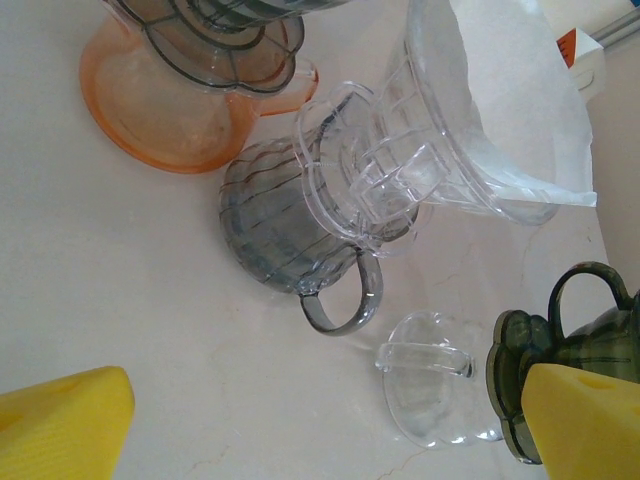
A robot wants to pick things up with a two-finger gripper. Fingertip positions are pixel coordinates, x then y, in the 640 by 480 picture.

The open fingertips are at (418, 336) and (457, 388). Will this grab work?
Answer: Yes

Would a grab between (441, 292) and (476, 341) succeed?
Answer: No

